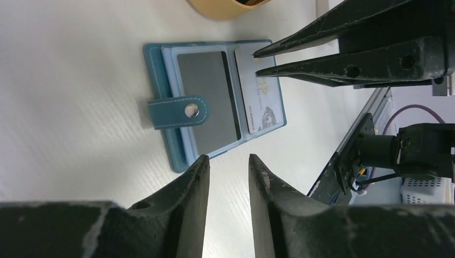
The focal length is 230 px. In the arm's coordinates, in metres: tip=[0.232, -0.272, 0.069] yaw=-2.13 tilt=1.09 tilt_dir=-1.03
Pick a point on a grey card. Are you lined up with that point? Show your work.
Grey card: at (203, 66)
Where the gripper would land if it went straight down: (186, 154)
Gap right in the image: about 0.016 m
Gap up in the image: about 0.075 m
Image right, in the arm's axes = (cos(yaw), sin(yaw)) = (cos(-2.13), sin(-2.13)) = (-0.531, -0.848)
Image up, in the arm's axes = (-sin(yaw), cos(yaw)) = (0.848, -0.531)
Move = gap right * image right + gap up * image up = 0.016 * (-0.531, -0.848) + 0.075 * (0.848, -0.531) = (0.055, -0.053) m
New position = tip + move = (0.232, -0.272) + (0.055, -0.053) = (0.287, -0.325) m
Length of the move = sqrt(0.055^2 + (-0.053)^2) = 0.076 m
Lined up (within 0.02 m)? 0.076 >= 0.02, so no
